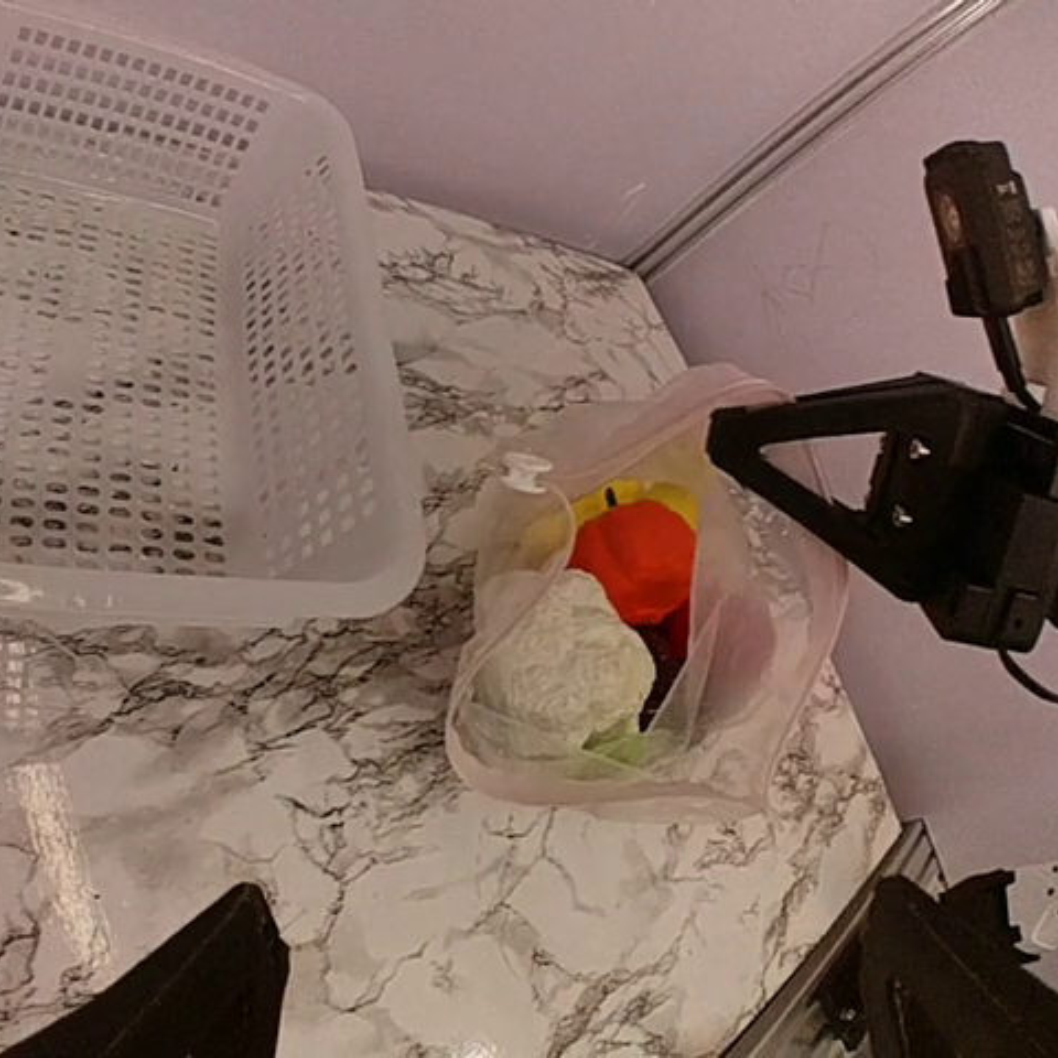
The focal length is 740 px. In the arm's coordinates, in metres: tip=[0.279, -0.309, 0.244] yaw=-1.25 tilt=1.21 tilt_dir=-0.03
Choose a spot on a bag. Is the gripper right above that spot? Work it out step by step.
Bag: at (770, 640)
Where the gripper would land: (168, 953)
Offset right in the picture ≈ 0.124 m
Offset up in the picture ≈ 0.106 m
Picture right, in the arm's axes = (cos(yaw), sin(yaw)) = (cos(-1.25), sin(-1.25)) = (0.315, -0.949)
Picture up, in the arm's axes = (-sin(yaw), cos(yaw)) = (0.949, 0.315)
Move = offset right × picture right + offset up × picture up = 0.124 × (0.315, -0.949) + 0.106 × (0.949, 0.315) = (0.140, -0.084) m
Target = tip + move = (0.279, -0.309) + (0.140, -0.084) = (0.419, -0.393) m
Length of the move = √(0.140² + (-0.084)²) = 0.163 m
Lined up (within 0.02 m)? 0.163 ≥ 0.02, so no
